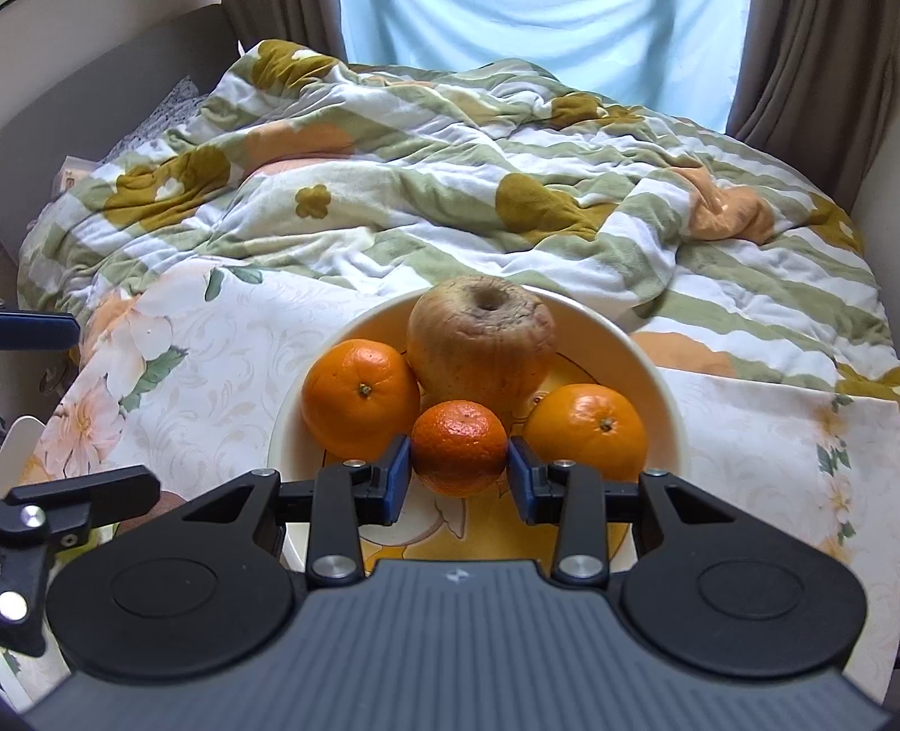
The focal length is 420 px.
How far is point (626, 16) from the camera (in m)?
0.858
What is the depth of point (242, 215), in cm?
62.1
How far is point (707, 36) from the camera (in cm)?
79.7
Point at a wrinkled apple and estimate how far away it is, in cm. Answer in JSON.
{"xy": [481, 343], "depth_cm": 17.3}
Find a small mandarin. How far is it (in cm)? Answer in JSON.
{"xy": [459, 446], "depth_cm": 12.8}
